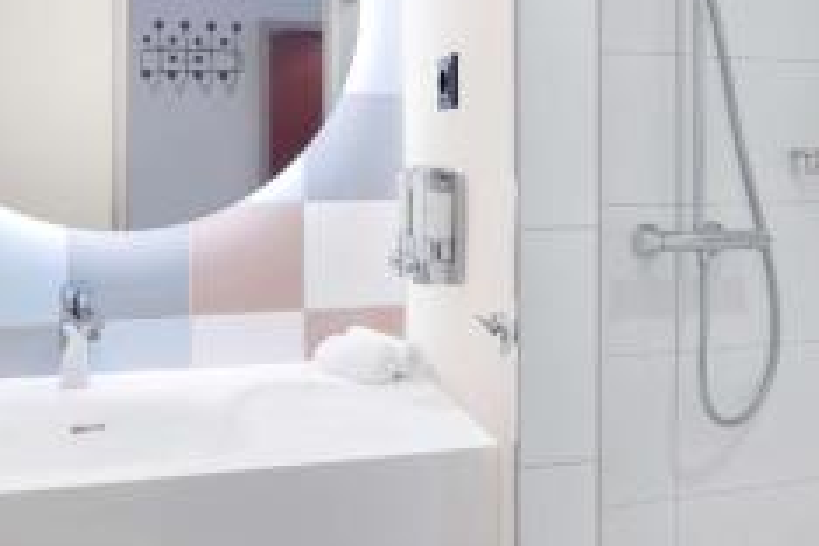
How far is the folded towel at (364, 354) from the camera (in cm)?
158.4
